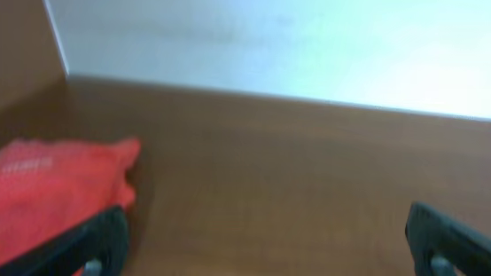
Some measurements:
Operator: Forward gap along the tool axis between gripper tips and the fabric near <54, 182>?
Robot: roughly 17.7 centimeters
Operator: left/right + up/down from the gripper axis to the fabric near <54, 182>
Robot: 23.5 centimeters to the left / 12.9 centimeters down
